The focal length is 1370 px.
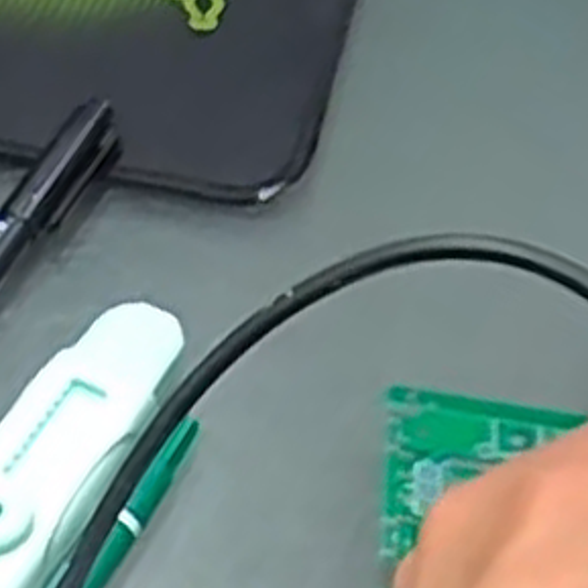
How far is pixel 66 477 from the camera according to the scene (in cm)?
26.8

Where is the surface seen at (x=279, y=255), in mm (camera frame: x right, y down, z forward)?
(-3, -9, 333)

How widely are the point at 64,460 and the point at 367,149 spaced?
13.3 cm

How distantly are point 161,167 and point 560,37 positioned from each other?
16.1cm

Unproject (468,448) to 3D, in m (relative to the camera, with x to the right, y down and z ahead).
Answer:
(0.037, 0.032, 0.295)

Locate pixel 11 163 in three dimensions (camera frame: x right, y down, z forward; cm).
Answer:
(-7.1, -3.3, 34.1)

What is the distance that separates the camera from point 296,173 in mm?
344

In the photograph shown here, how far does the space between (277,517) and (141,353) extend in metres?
0.045

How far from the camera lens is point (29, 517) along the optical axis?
25.9 cm

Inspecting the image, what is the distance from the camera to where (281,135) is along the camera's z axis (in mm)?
355

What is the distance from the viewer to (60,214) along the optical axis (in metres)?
0.328

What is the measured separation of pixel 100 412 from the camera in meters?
0.280

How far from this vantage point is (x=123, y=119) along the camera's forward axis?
351mm

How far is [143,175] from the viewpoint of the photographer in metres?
0.343

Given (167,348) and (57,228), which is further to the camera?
(57,228)

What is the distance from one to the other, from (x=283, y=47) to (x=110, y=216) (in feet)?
0.266

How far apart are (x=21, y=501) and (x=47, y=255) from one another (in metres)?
0.079

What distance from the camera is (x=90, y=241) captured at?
0.329 m

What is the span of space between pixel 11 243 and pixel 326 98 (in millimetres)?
99
